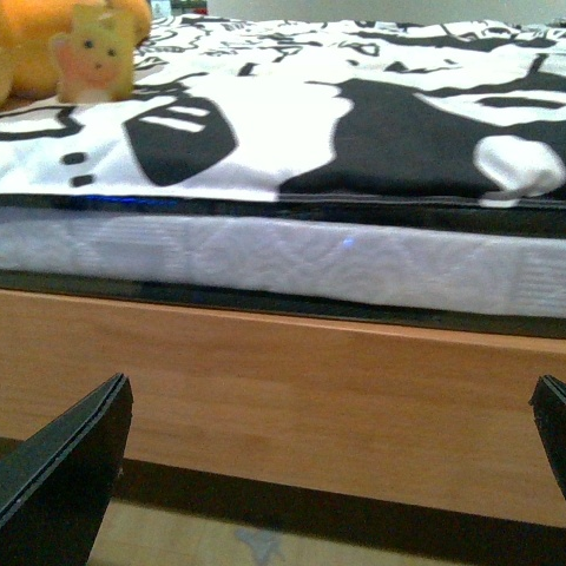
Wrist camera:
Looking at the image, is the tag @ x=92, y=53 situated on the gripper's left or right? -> left
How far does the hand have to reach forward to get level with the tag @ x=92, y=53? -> 28.2 cm
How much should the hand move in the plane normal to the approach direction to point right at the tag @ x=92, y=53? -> 14.6 cm left; 4.9 cm up
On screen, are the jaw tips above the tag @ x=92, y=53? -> no
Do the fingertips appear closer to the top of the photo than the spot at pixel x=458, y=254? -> no
